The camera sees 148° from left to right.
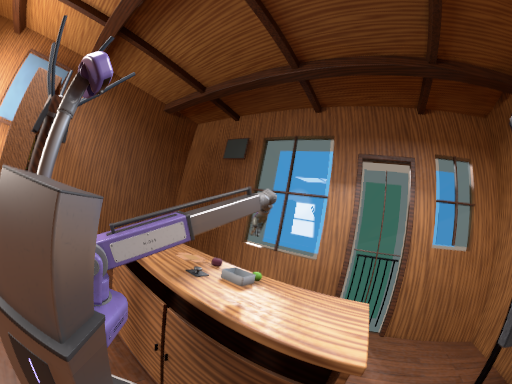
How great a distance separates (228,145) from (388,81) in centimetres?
293.4

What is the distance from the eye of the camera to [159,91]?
3280mm

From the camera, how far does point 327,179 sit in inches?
125.60

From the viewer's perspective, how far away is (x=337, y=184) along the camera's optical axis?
260.0 centimetres

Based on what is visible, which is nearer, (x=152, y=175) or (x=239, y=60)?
(x=239, y=60)

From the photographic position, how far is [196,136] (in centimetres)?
454.3

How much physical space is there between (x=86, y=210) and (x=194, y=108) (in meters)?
4.144

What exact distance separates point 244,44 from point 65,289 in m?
2.677

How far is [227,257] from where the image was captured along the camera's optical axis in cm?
326.1

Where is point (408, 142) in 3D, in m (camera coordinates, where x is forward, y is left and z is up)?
(2.145, -2.130, 0.691)

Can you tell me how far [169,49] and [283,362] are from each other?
3.586 m

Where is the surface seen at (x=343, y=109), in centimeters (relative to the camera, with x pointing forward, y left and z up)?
(277.4, -139.7, 131.7)

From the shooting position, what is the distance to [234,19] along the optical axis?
1597 mm

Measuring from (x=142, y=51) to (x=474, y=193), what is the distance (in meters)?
5.130

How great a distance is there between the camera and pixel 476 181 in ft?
4.826

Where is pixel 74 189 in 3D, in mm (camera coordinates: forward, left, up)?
(263, 341, 5)

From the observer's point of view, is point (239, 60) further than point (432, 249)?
Yes

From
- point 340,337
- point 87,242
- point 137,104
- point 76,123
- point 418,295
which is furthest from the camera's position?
point 137,104

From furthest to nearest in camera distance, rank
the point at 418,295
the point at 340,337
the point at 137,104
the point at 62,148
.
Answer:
the point at 137,104 → the point at 62,148 → the point at 418,295 → the point at 340,337

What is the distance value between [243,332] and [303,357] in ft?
0.660

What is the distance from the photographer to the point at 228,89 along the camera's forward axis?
109.24 inches

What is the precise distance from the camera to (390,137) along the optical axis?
7.556ft
